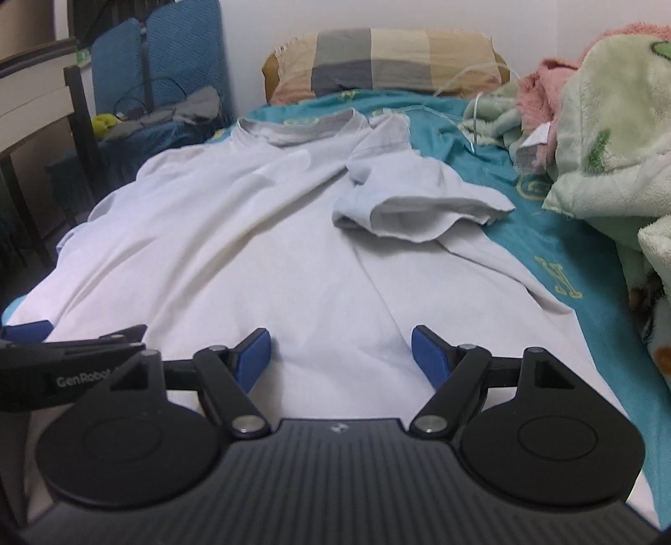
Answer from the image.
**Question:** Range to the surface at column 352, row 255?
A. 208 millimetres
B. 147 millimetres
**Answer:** A.

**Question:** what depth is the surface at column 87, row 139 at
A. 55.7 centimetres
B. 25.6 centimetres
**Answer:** A.

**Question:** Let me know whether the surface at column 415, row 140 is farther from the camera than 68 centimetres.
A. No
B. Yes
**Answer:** A.

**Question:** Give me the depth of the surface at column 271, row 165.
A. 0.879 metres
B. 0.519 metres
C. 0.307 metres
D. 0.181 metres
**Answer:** C.

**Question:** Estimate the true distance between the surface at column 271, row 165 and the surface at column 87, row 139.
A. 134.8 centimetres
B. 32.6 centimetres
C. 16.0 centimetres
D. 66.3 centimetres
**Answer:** D.

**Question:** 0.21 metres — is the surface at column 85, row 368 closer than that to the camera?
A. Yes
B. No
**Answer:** A.

